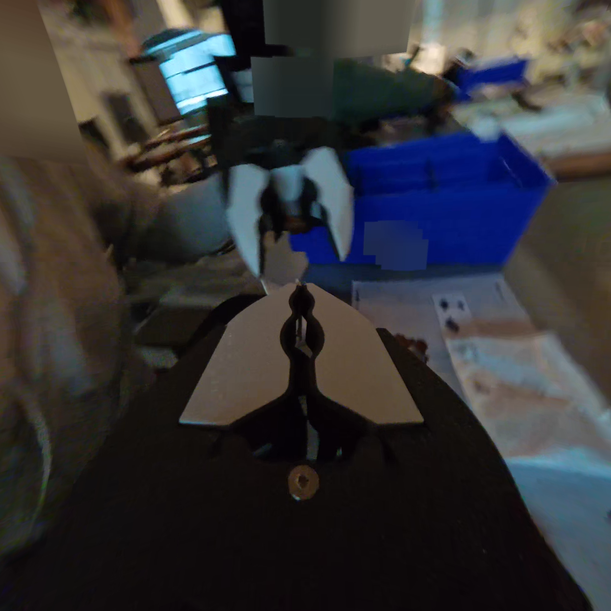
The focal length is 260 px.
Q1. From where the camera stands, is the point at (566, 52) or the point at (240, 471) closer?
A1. The point at (240, 471).

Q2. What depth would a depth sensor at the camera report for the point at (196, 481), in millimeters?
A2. Roughly 49 millimeters.

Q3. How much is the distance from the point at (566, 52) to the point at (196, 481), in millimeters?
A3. Roughly 5667 millimeters.

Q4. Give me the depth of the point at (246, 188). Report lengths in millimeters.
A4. Roughly 192 millimeters.

